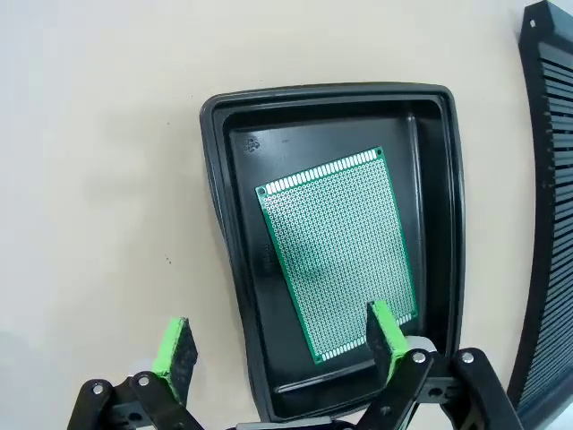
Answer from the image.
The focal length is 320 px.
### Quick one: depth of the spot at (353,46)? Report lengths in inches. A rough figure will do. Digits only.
7

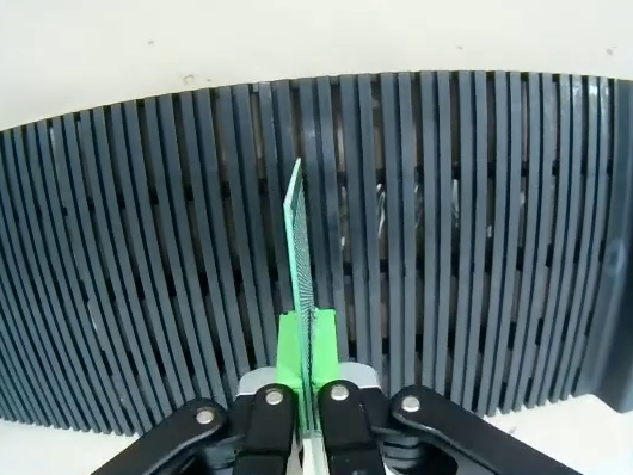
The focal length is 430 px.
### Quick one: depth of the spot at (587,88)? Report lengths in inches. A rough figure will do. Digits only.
6

